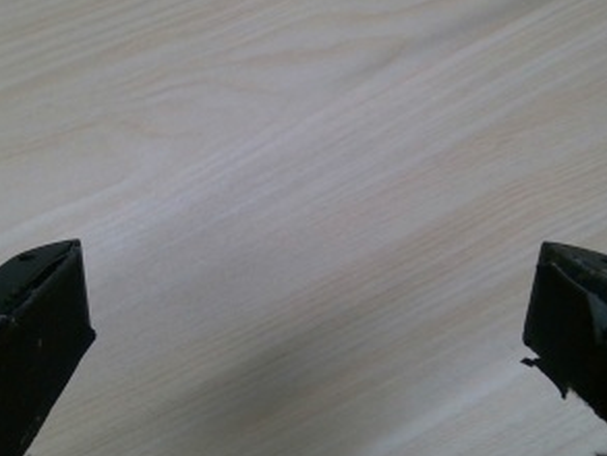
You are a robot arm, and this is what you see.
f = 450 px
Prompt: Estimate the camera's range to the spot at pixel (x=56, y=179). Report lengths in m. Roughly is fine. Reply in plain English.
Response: Relative to the camera, the spot at pixel (x=56, y=179) sits at a depth of 0.16 m.

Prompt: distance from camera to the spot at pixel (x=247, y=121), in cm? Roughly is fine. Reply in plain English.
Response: Seen from the camera, the spot at pixel (x=247, y=121) lies at a depth of 18 cm.

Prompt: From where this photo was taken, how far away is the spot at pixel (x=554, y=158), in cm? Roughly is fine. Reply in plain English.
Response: Seen from the camera, the spot at pixel (x=554, y=158) lies at a depth of 18 cm.

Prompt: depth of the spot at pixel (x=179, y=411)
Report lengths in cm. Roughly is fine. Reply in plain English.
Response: From where the picture was taken, the spot at pixel (x=179, y=411) is about 14 cm away.

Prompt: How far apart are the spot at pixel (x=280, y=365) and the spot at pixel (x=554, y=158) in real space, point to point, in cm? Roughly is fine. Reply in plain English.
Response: Going straight from the spot at pixel (x=280, y=365) to the spot at pixel (x=554, y=158) covers 13 cm.

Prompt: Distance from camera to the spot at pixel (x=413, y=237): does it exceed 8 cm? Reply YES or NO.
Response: YES

